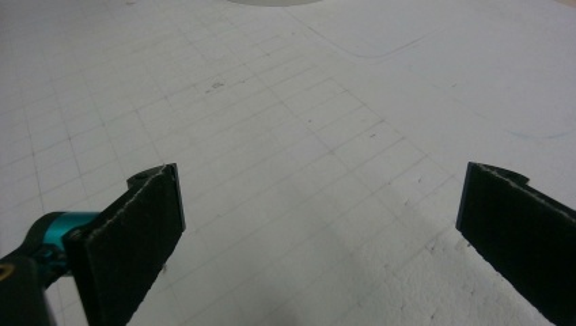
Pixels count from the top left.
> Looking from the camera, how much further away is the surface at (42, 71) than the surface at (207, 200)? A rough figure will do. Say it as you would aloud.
Eight centimetres.
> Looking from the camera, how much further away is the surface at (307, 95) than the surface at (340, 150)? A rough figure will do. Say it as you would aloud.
Three centimetres.
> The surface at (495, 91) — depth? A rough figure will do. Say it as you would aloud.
Twenty-two centimetres.
